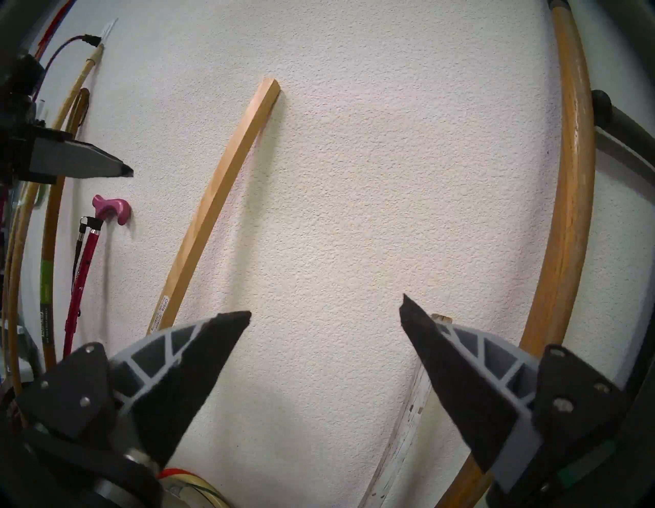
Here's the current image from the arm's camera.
Q1. Please tell me the depth of the surface at (x=292, y=228) as seen from the camera.
A1. 31.4 centimeters

Q2. Please tell me the depth of the surface at (x=383, y=445) as seen from the camera.
A2. 28.4 centimeters

Q3. Please tell me the depth of the slat at (x=403, y=426) as seen from the camera.
A3. 22.8 centimeters

